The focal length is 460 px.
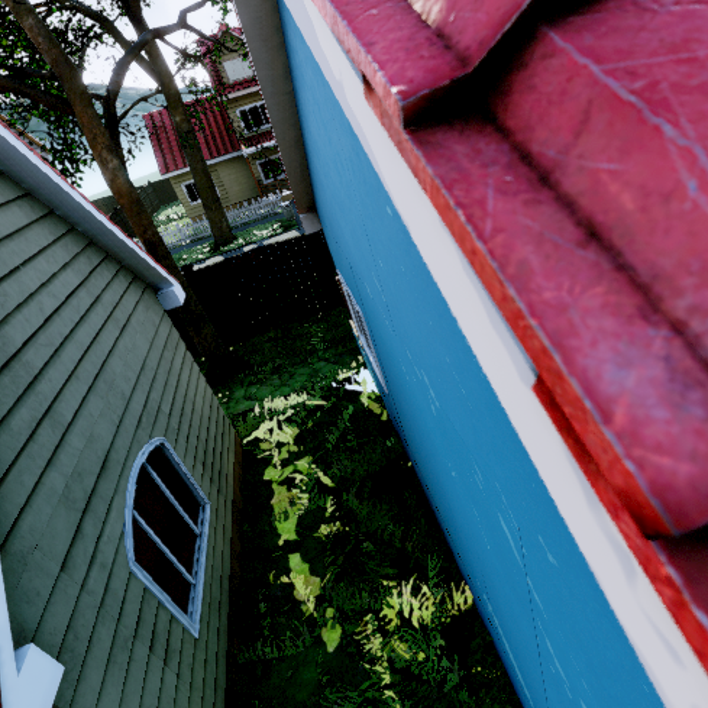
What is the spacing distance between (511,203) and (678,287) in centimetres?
17

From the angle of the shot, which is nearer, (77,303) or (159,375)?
(77,303)

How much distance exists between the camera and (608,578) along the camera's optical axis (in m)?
0.42

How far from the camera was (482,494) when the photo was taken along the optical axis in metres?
2.50

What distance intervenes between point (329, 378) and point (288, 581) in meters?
4.90

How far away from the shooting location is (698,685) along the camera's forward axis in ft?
1.05

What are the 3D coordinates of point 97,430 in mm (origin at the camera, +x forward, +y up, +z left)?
(4792, -765, 2499)

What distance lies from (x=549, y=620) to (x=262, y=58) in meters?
4.60

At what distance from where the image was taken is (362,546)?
6.49 m

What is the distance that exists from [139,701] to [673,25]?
5038 millimetres

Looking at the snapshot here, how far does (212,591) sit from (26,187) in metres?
5.03

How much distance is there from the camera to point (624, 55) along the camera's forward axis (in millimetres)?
412

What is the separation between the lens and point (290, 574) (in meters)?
6.66

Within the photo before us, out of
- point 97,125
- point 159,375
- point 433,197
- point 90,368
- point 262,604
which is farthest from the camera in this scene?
point 97,125

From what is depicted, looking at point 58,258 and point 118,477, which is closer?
point 118,477

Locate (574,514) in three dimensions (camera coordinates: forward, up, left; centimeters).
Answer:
(45, -16, -23)

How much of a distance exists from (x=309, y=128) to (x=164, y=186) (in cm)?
4390

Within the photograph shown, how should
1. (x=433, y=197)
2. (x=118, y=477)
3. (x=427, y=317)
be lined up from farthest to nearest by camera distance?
(x=118, y=477) → (x=427, y=317) → (x=433, y=197)

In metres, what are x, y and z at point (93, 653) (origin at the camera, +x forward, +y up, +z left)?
(3.58, -2.24, 1.92)

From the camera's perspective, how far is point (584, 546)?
452 mm

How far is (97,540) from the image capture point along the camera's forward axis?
4142 millimetres

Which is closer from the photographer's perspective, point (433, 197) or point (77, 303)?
point (433, 197)

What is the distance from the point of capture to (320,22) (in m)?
0.82
